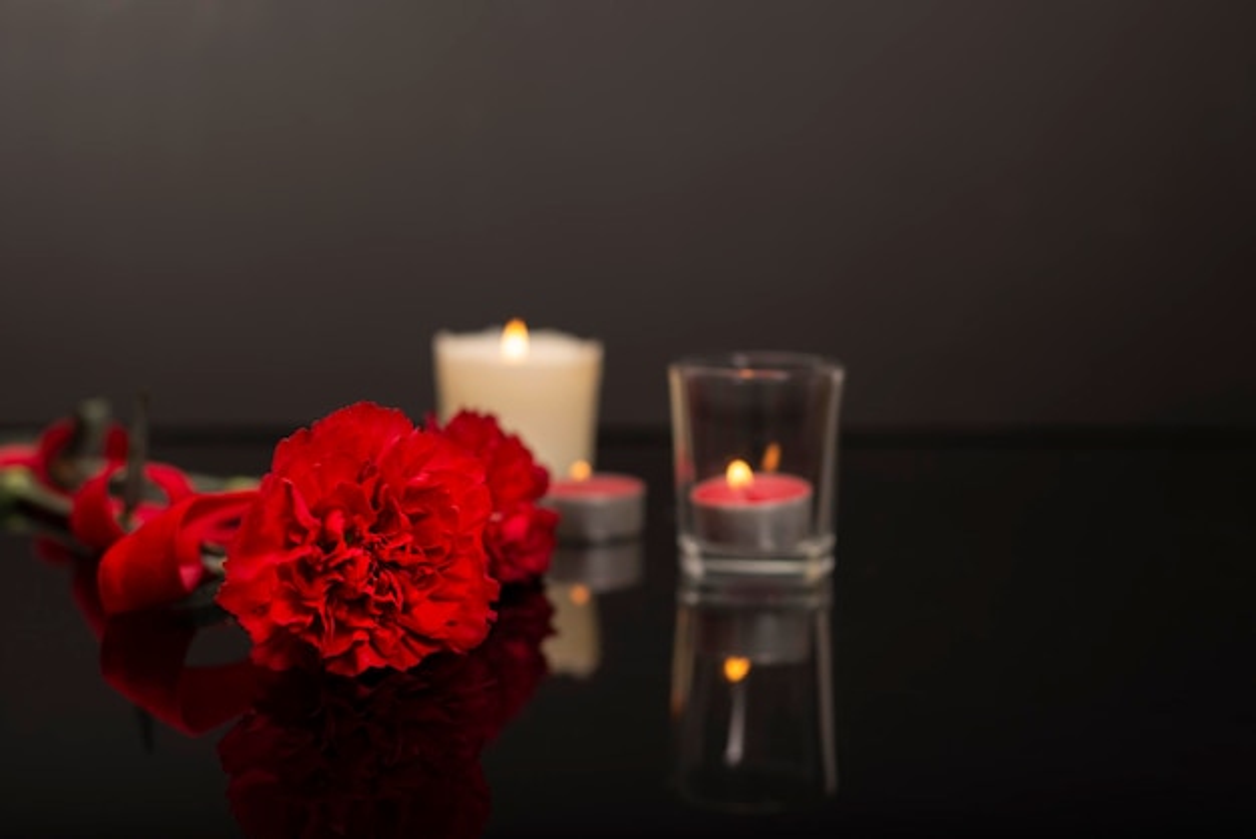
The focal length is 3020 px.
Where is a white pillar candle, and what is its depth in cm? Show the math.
Position in the image: (524, 386)
Endpoints: (432, 344), (596, 420)
Size in pixels = √((596 − 432)² + (420 − 344)²) = 181 px
Physical size ≈ 6.6 cm
Depth = focal length × physical size / size in pixels = 3020 × 6.6 / 181 = 110.1 cm
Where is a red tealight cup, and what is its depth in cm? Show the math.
Position in the image: (751, 510)
Endpoints: (693, 506), (809, 512)
Size in pixels = √((809 − 693)² + (512 − 506)²) = 116 px
Physical size ≈ 3.6 cm
Depth = focal length × physical size / size in pixels = 3020 × 3.6 / 116 = 93.7 cm
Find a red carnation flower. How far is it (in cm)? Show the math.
Position in the image: (364, 548)
Endpoints: (253, 647), (466, 454)
Size in pixels = √((466 − 253)² + (647 − 454)²) = 287 px
Physical size ≈ 7.6 cm
Depth = focal length × physical size / size in pixels = 3020 × 7.6 / 287 = 80.0 cm
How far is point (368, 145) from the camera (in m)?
1.42
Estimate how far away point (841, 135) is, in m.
1.42
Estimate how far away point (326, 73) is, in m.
1.41
